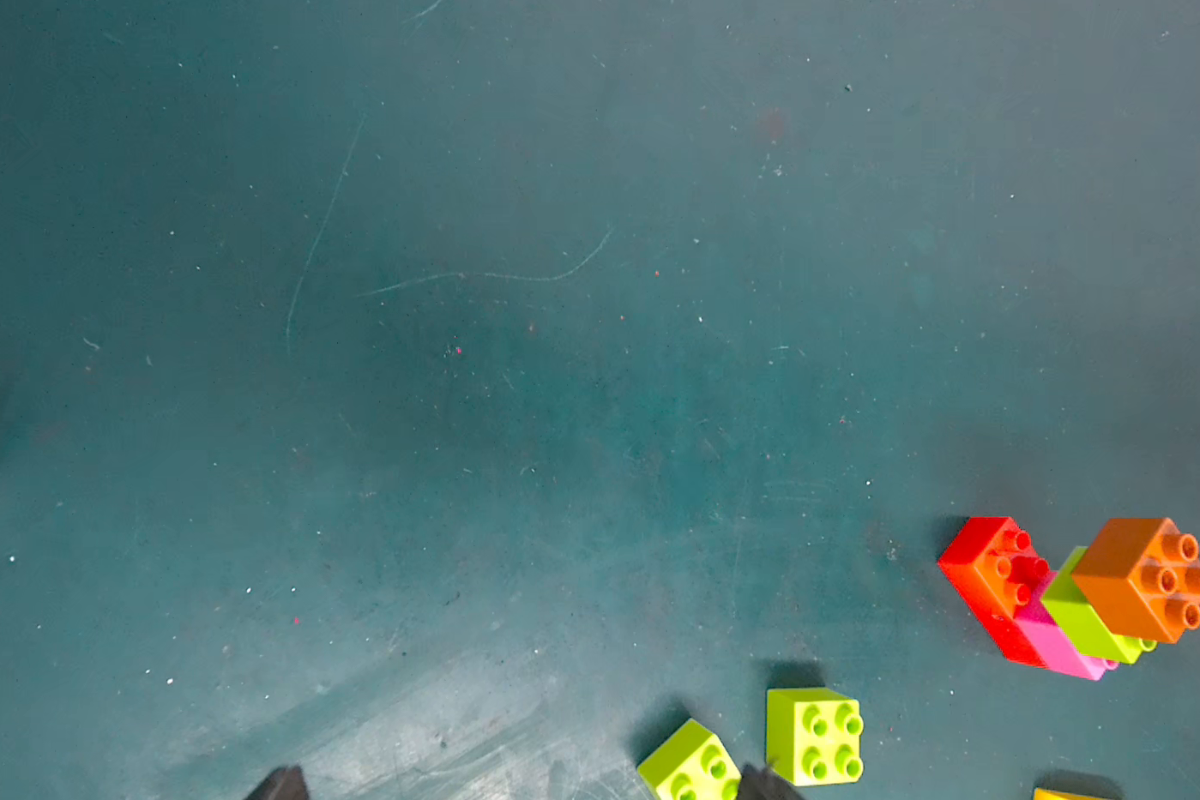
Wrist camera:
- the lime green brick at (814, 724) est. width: 3.7 cm
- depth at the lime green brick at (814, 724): 24.1 cm
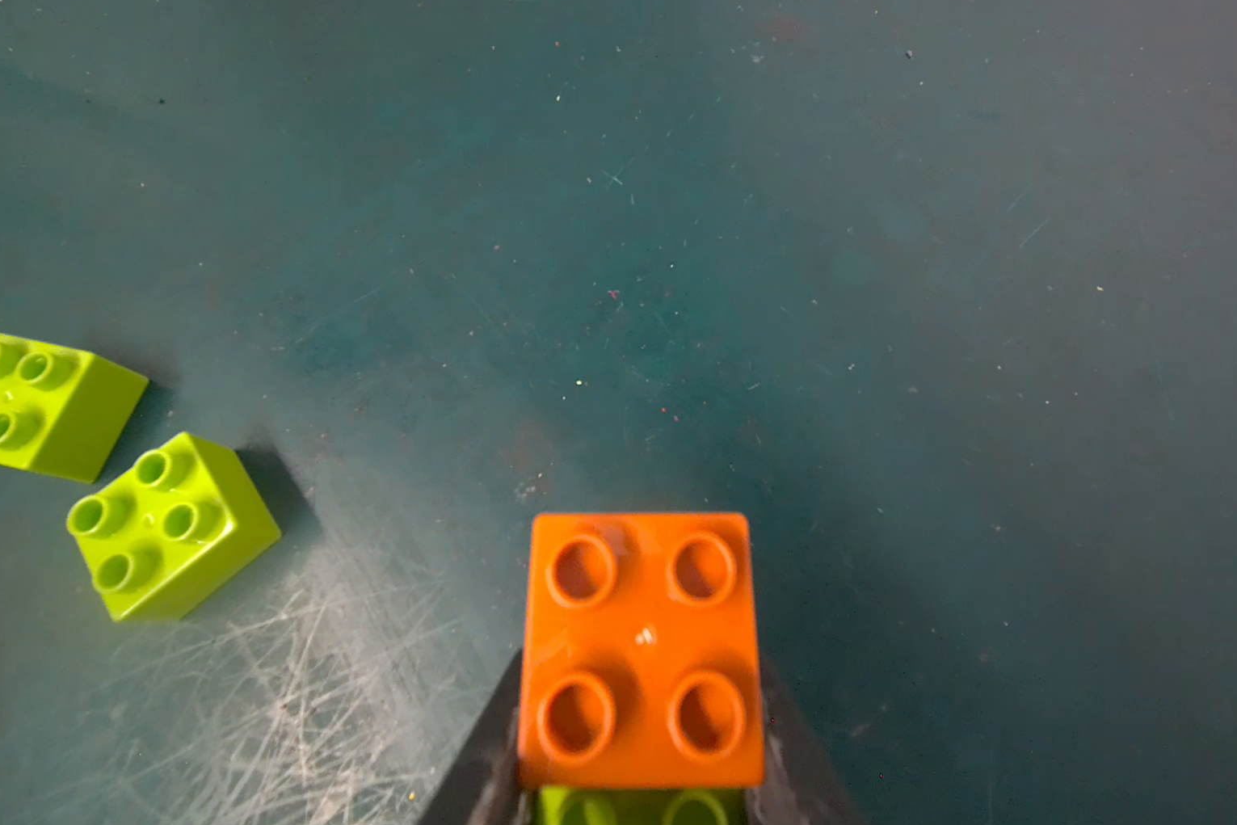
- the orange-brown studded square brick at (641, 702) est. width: 3.1 cm
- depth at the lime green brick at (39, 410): 15.1 cm
